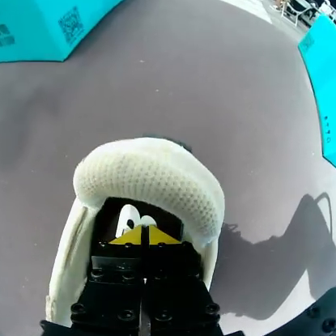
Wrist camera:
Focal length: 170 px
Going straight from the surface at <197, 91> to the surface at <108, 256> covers 17.7 cm.
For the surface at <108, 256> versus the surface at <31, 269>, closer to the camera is the surface at <108, 256>.
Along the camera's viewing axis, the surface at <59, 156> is 14.6 cm out.
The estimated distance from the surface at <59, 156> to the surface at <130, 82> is 11.1 cm.
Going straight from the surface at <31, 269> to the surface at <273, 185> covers 29.0 cm.
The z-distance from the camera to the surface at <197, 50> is 19.0 cm.
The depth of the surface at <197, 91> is 17.6 cm.
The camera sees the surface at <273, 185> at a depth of 16.8 cm.
